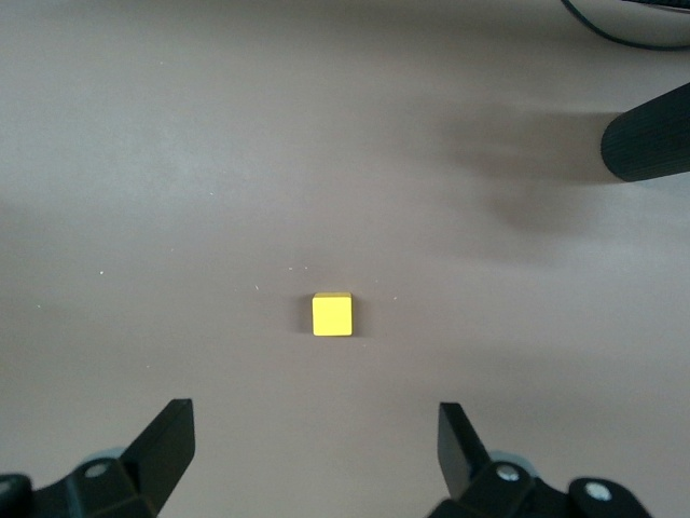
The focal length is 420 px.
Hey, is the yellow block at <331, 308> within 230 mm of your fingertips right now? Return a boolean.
false
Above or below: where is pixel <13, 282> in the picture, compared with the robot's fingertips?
above
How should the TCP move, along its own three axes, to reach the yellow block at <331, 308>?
7 mm to the left, 45 mm down, 372 mm forward
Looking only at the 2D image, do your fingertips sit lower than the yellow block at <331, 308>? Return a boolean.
true
